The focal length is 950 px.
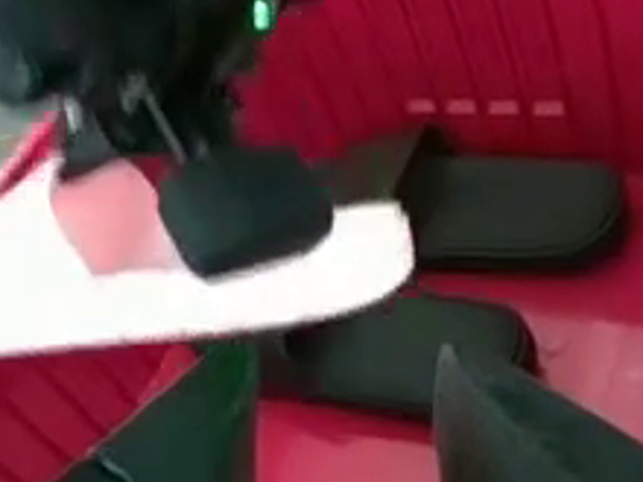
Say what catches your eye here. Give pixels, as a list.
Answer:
- pale pink slide (86, 267)

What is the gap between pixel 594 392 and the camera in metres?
0.573

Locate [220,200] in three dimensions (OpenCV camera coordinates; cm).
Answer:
(-3.5, -1.4, 32.4)

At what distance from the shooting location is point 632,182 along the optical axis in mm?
672

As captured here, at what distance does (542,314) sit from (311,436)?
0.171m

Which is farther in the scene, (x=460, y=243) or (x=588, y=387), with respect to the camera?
(x=460, y=243)

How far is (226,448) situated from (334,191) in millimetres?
621

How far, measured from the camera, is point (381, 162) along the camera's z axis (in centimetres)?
69.0

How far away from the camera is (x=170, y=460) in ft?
0.241

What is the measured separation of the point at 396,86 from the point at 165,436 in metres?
0.654

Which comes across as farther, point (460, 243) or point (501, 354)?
point (460, 243)

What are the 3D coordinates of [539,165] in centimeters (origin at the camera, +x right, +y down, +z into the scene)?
(15.3, -5.4, 68.1)

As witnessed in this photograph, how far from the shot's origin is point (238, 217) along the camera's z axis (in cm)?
32.3

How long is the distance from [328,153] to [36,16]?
0.531m

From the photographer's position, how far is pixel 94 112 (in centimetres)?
35.8

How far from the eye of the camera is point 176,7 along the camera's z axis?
0.305 metres

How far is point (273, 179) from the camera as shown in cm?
33.7
